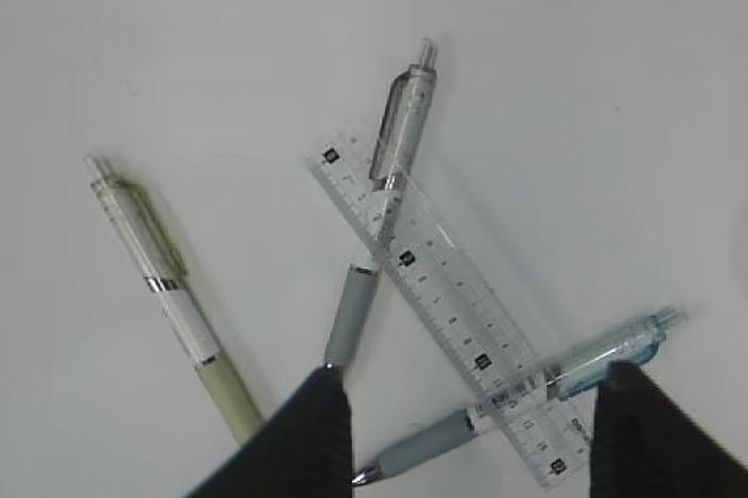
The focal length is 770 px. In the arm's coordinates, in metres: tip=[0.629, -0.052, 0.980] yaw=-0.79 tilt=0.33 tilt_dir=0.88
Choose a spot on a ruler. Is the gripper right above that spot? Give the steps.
Ruler: at (440, 292)
Where the gripper would land: (474, 242)
Gap right in the picture ≈ -0.013 m
Gap up in the picture ≈ -0.019 m
Picture right, in the arm's axes = (cos(yaw), sin(yaw)) = (cos(-0.79), sin(-0.79)) = (0.704, -0.710)
Picture up, in the arm's axes = (-sin(yaw), cos(yaw)) = (0.710, 0.704)
Move = gap right * picture right + gap up * picture up = -0.013 * (0.704, -0.710) + (-0.019) * (0.710, 0.704) = (-0.023, -0.004) m
New position = tip + move = (0.629, -0.052) + (-0.023, -0.004) = (0.606, -0.056) m
Distance to move = sqrt((-0.023)^2 + (-0.004)^2) = 0.023 m
Lined up (within 0.02 m)? 0.023 >= 0.02, so no
